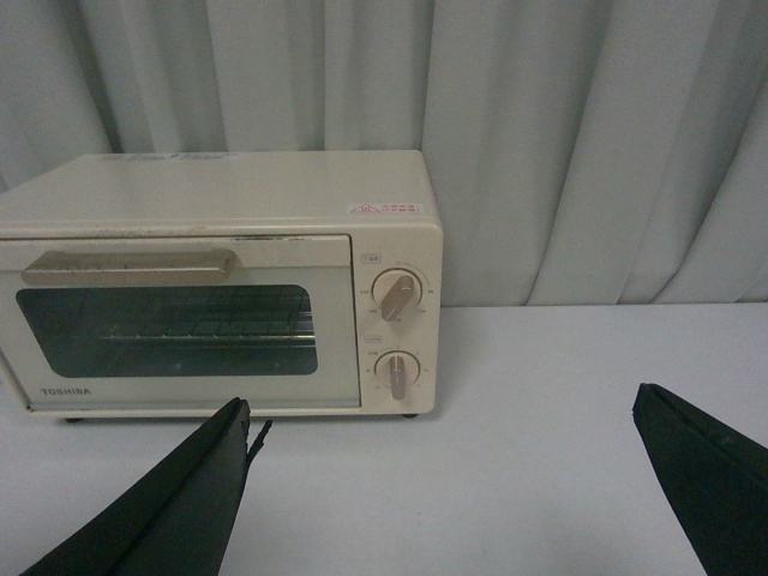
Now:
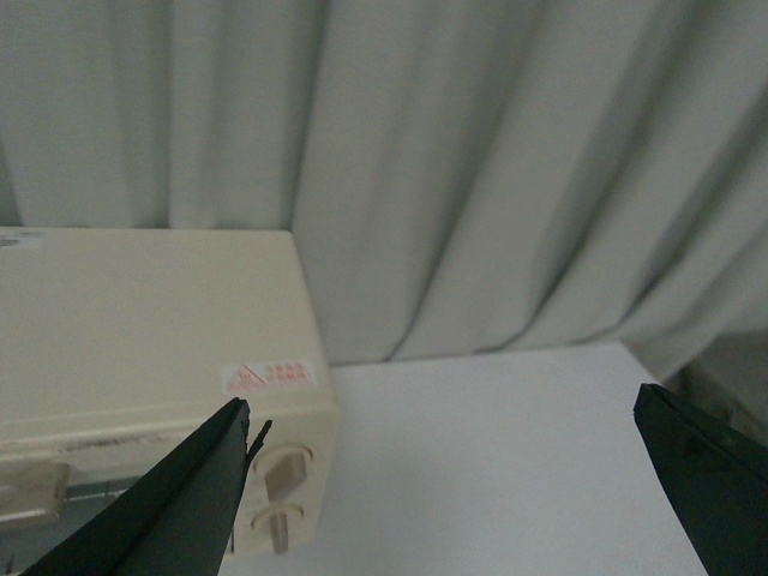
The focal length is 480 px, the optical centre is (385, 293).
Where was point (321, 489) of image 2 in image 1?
[433, 333]
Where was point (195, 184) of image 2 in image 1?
[342, 107]
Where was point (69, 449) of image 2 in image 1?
[236, 239]
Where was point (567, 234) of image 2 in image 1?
[712, 146]
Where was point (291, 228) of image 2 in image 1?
[421, 148]
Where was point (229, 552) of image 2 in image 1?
[357, 404]
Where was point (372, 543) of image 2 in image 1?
[493, 434]
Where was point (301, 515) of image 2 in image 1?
[418, 368]
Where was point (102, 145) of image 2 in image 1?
[278, 76]
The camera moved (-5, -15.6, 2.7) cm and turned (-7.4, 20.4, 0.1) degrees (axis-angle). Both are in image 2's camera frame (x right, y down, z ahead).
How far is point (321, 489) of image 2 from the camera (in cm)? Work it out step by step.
In image 1: (433, 333)
Lens distortion: small
Corrected for the turn = (433, 333) rotated by (7.4, -20.4, -0.1) degrees = (259, 271)
Shift in y = 271 − 489 = -218 px
Pixels from centre = 271 − 293 = -22 px
Depth = (focal length × move down − pixels from centre × move ahead) / shift = (480 × (-15.6) − (-22) × 2.7) / (-218) = (-7488 − (-59.4)) / (-218) = -7428.6 / (-218) = 34.1 cm
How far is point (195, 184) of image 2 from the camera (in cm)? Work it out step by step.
In image 1: (342, 107)
Lens distortion: small
Corrected for the turn = (342, 107) rotated by (7.4, -20.4, -0.1) degrees = (146, 6)
Shift in y = 6 − 184 = -178 px
Pixels from centre = 6 − 293 = -287 px
Depth = (focal length × move down − pixels from centre × move ahead) / shift = (480 × (-15.6) − (-287) × 2.7) / (-178) = (-7488 − (-774.9)) / (-178) = -6713.1 / (-178) = 37.7 cm
